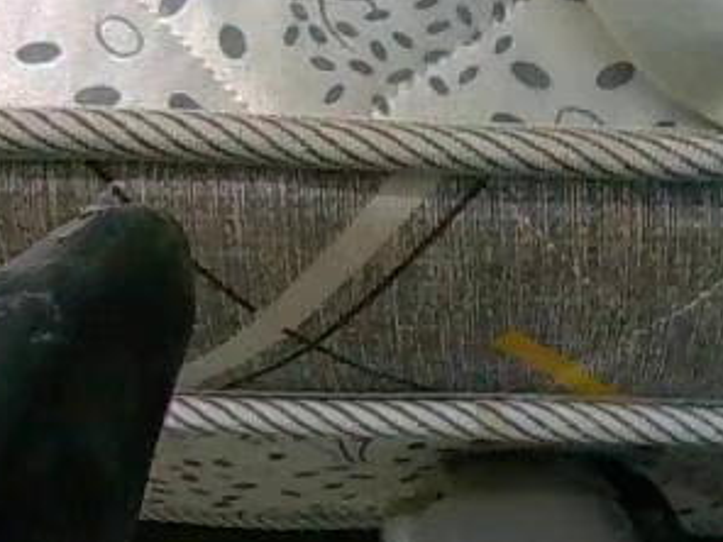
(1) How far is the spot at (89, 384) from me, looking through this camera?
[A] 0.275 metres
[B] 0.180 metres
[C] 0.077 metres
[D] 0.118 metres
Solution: [C]
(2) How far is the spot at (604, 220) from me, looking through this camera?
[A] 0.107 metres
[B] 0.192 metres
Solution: [B]
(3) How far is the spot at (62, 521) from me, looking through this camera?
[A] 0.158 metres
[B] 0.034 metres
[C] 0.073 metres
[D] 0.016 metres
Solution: [C]
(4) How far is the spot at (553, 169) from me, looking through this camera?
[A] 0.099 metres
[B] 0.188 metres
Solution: [B]
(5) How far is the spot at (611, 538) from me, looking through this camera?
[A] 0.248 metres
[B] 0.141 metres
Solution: [A]
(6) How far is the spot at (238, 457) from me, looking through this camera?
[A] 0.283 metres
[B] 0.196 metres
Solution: [A]
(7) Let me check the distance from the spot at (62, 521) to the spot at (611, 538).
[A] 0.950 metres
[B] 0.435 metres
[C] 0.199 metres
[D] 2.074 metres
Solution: [C]
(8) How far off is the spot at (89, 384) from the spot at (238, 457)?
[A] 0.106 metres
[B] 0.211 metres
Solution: [B]
